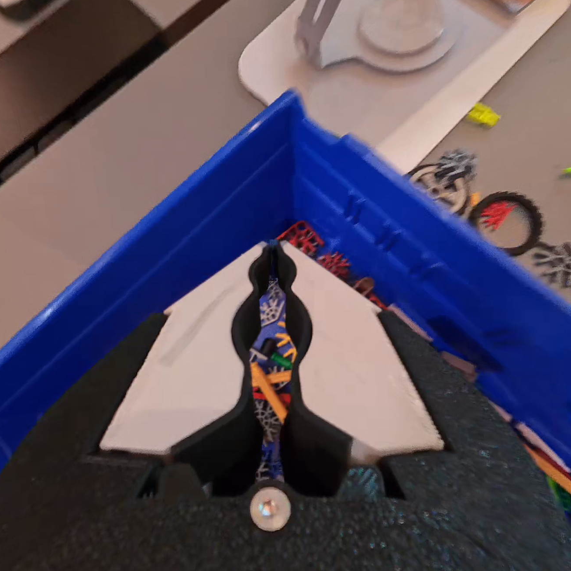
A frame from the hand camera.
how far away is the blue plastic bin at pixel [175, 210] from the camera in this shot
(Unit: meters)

0.153

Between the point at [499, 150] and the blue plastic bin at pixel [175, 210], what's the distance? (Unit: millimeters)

232

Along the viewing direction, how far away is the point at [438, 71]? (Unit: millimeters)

266

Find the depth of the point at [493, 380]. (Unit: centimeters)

20.1

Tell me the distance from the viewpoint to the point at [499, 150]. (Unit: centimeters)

25.3

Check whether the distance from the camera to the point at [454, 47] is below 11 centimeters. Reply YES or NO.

NO

